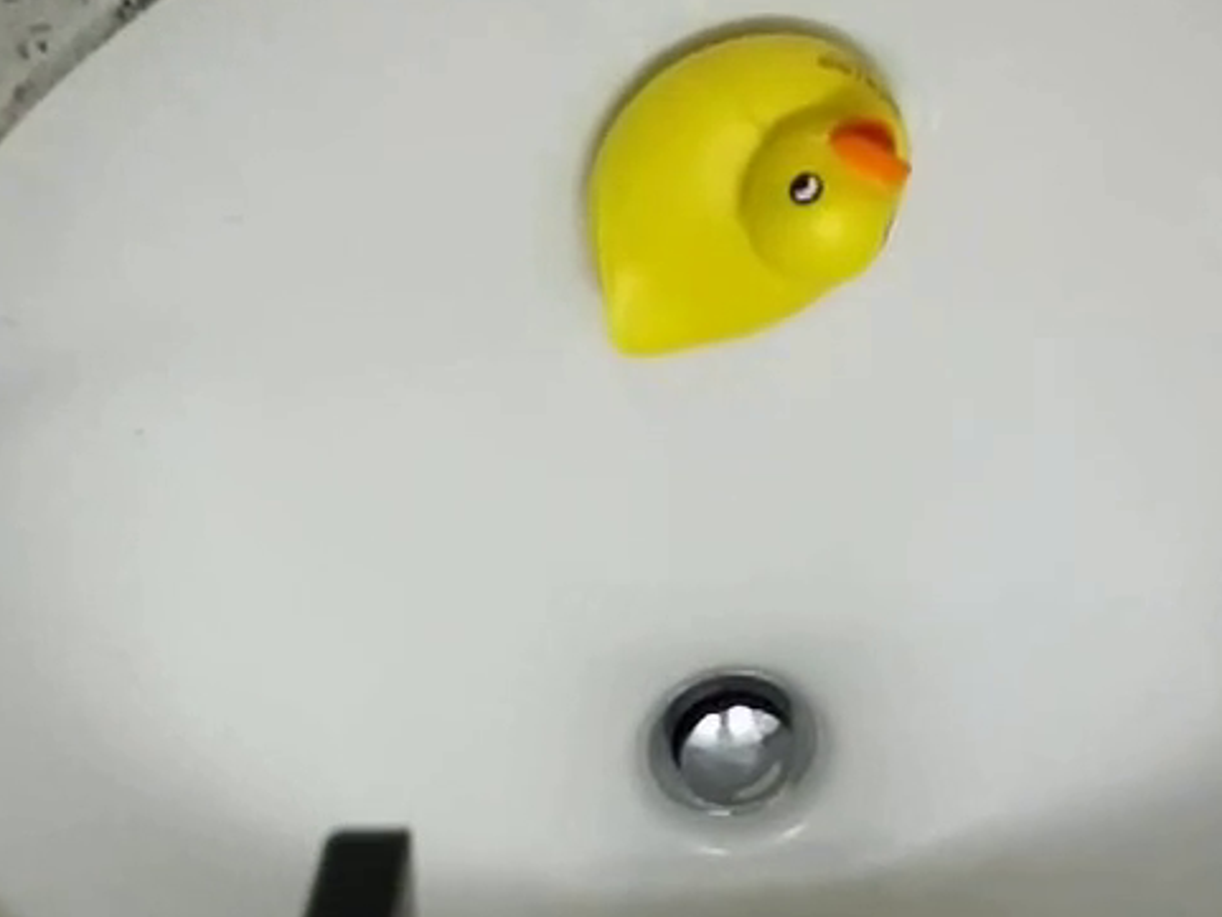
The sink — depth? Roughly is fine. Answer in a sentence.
In this image, the depth of the sink is roughly 16 inches.
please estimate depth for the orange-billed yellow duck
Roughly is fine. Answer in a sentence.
The z-distance from the camera to the orange-billed yellow duck is 15 inches.
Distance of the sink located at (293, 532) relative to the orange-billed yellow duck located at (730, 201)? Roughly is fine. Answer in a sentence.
From the orange-billed yellow duck to the sink it is 5 inches.
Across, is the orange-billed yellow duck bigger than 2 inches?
yes
